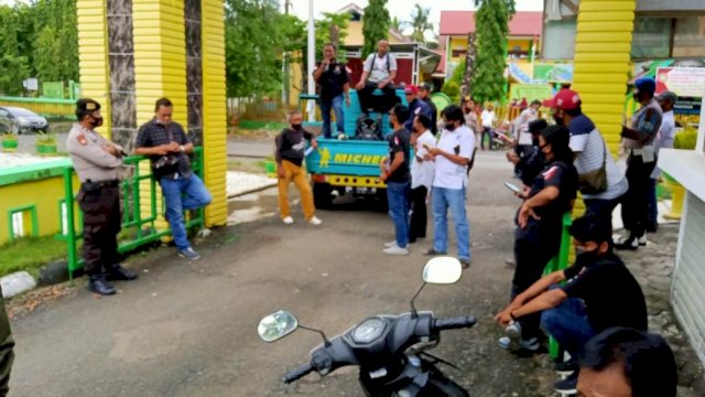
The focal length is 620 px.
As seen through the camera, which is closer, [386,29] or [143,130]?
[143,130]

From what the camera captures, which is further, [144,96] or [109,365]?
[144,96]

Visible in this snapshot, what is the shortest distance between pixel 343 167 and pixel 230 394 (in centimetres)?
618

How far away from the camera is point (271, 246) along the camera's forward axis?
26.4ft

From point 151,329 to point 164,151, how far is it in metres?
2.33

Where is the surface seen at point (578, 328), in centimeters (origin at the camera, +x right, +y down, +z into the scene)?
(135, 77, 369)

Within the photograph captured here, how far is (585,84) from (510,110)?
24.2 meters

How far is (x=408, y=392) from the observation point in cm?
238

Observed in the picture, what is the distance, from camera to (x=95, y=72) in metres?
7.61

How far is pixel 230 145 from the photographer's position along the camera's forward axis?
861 inches

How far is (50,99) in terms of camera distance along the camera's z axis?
1232 inches

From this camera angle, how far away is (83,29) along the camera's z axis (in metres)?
7.58

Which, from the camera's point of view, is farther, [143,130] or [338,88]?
[338,88]

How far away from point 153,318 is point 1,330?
125 inches

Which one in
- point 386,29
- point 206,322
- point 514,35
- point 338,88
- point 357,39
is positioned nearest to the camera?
point 206,322

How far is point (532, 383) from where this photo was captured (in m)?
4.32

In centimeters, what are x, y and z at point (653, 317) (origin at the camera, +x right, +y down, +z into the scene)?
(253, 100, 520)

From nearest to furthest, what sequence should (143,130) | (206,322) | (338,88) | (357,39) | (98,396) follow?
1. (98,396)
2. (206,322)
3. (143,130)
4. (338,88)
5. (357,39)

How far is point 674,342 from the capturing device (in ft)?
15.5

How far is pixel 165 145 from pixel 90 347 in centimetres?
271

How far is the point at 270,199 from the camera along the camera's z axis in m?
11.6

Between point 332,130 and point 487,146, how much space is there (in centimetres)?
1353

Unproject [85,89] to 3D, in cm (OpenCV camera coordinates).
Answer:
(-333, -135, 771)
